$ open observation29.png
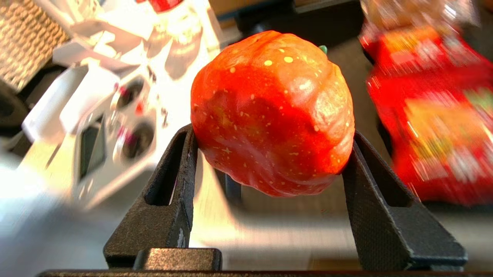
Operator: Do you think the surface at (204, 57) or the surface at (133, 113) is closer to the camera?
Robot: The surface at (133, 113)
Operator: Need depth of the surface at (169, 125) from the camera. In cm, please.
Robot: ~27.6 centimetres
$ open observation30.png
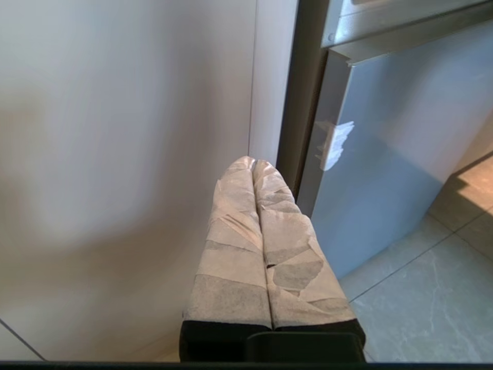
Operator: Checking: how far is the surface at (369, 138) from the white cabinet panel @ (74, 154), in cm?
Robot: ~48.0 centimetres
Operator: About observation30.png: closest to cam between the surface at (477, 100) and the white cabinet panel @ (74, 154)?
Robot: The white cabinet panel @ (74, 154)
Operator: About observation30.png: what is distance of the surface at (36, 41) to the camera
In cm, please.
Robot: ~30.3 centimetres
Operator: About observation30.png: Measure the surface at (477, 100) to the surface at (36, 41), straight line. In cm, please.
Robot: ~87.4 centimetres
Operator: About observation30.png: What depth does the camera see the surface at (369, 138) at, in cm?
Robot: ~60.9 centimetres
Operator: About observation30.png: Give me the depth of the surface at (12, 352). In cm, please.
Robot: ~55.5 centimetres
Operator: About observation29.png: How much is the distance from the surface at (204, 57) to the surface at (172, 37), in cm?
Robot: ~12.2 centimetres
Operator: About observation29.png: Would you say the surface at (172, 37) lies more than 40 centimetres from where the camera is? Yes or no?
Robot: Yes
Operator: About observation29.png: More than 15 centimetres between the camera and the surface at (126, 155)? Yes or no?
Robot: Yes
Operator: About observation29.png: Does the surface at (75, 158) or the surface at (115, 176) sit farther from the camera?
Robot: The surface at (75, 158)
